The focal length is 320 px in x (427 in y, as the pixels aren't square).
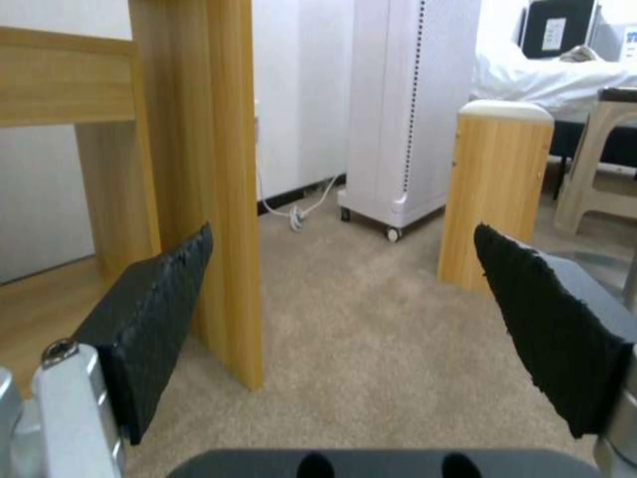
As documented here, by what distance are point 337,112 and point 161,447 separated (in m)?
1.474

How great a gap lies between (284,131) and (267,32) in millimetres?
320

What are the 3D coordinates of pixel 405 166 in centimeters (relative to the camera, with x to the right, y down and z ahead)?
(30.1, -18.7, 114.4)

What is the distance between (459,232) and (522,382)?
0.368 metres

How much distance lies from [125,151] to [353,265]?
2.324 ft

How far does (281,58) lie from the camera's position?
1.383 metres

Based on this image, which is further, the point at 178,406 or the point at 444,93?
the point at 444,93

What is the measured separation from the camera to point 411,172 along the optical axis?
3.861 feet

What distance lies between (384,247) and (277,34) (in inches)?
31.61

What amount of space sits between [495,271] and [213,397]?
0.617 m

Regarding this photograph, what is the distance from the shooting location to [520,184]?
0.845 meters

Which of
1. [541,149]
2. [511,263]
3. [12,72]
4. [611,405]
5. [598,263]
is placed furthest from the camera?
[598,263]

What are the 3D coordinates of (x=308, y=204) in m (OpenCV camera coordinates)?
(-0.059, -0.117, 1.567)

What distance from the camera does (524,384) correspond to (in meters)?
0.668

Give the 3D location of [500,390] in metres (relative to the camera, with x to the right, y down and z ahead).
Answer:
(0.368, 0.236, 0.651)

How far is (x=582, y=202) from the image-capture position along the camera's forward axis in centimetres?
134.3

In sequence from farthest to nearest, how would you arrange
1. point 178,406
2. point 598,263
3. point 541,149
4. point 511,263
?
1. point 598,263
2. point 541,149
3. point 178,406
4. point 511,263

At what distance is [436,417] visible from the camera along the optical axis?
23.41 inches

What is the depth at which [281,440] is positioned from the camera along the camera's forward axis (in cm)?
54.9

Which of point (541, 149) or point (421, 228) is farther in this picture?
point (421, 228)

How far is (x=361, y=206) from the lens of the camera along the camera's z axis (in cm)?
130.8

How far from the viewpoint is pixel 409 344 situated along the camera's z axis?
2.489 ft

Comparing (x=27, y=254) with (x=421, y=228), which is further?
(x=421, y=228)
